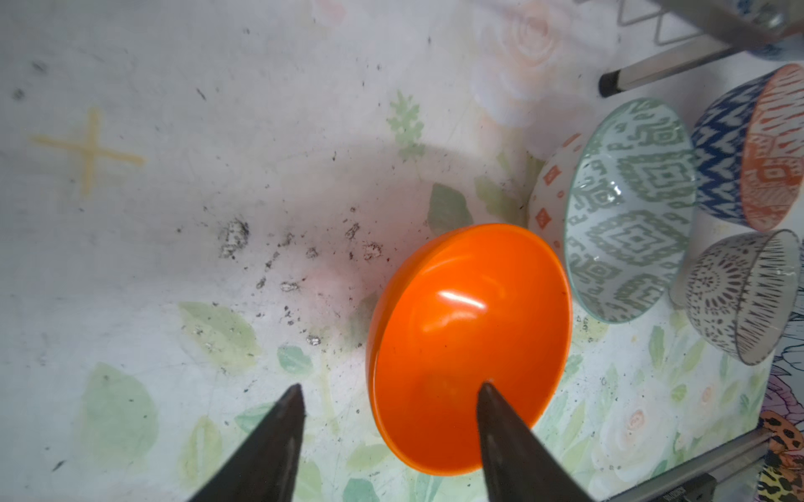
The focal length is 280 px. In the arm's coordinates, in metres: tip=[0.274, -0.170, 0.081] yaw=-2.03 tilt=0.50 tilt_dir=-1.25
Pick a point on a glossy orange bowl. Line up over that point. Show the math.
Glossy orange bowl: pixel (473, 318)
Where the gripper would land: (374, 377)
Offset right in the picture ≈ 0.077 m
Offset up in the picture ≈ -0.003 m
Picture right, in the arm's axes = (cos(yaw), sin(yaw)) = (cos(-2.03), sin(-2.03)) = (-0.443, -0.896)
Picture up, in the arm's axes = (-sin(yaw), cos(yaw)) = (0.896, -0.443)
Move = offset right * picture right + offset up * picture up = 0.077 * (-0.443, -0.896) + (-0.003) * (0.896, -0.443) = (-0.037, -0.068) m
New position = tip + move = (0.274, -0.170) + (-0.037, -0.068) = (0.237, -0.238) m
Length of the move = sqrt((-0.037)^2 + (-0.068)^2) = 0.077 m
Lined up before moving (within 0.02 m)? 0.077 >= 0.02, so no
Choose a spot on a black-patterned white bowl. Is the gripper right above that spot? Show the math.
Black-patterned white bowl: pixel (727, 323)
Where the gripper would land: (374, 377)
Offset right in the picture ≈ 0.309 m
Offset up in the picture ≈ -0.029 m, ignoring height (the point only appears above the landing spot because of the viewpoint)
Picture right, in the arm's axes = (cos(yaw), sin(yaw)) = (cos(-2.03), sin(-2.03)) = (-0.443, -0.896)
Picture up, in the arm's axes = (-sin(yaw), cos(yaw)) = (0.896, -0.443)
Move = offset right * picture right + offset up * picture up = 0.309 * (-0.443, -0.896) + (-0.029) * (0.896, -0.443) = (-0.163, -0.264) m
New position = tip + move = (0.274, -0.170) + (-0.163, -0.264) = (0.111, -0.434) m
Length of the move = sqrt((-0.163)^2 + (-0.264)^2) = 0.310 m
Lined up (within 0.02 m)? 0.310 >= 0.02, so no
